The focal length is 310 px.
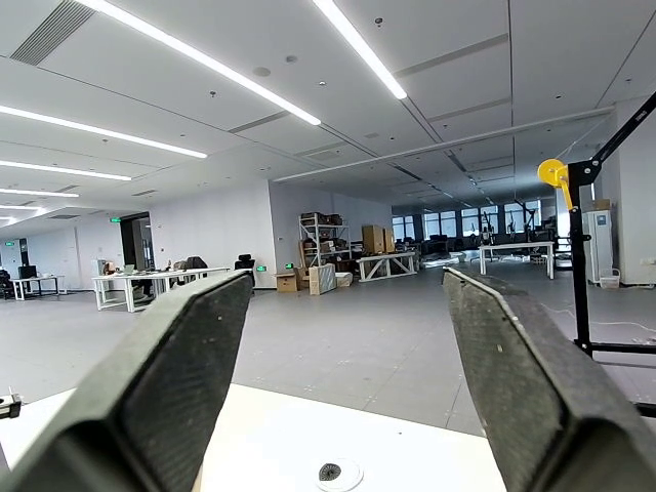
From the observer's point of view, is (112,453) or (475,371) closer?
(112,453)

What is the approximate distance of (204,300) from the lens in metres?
0.072

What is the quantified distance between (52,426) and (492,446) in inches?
3.31

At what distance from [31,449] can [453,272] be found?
94mm

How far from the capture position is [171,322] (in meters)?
0.063

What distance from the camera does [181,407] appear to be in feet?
0.210

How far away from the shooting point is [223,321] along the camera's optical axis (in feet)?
0.267

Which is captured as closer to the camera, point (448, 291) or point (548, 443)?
point (548, 443)

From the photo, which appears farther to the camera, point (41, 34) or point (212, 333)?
point (41, 34)

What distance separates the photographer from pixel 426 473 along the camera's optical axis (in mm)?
328

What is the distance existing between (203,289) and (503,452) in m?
0.076

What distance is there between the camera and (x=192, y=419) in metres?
0.068

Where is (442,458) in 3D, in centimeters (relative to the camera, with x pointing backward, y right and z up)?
(-34.6, 11.2, -21.9)

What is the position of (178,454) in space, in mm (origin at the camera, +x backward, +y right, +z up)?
(-63, -33, -39)

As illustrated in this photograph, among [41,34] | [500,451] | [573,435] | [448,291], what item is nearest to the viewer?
[573,435]

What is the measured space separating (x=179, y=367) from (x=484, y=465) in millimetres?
377

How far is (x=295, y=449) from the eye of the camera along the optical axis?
0.389m

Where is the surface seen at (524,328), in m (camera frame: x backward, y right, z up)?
(-0.061, 0.036, -0.013)

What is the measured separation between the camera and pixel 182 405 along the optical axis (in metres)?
0.064

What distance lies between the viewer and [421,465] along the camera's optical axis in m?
0.339

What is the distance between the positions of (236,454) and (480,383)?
0.412m

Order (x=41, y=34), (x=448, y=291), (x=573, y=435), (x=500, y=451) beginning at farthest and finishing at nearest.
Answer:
(x=41, y=34), (x=448, y=291), (x=500, y=451), (x=573, y=435)

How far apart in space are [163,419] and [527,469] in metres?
0.069
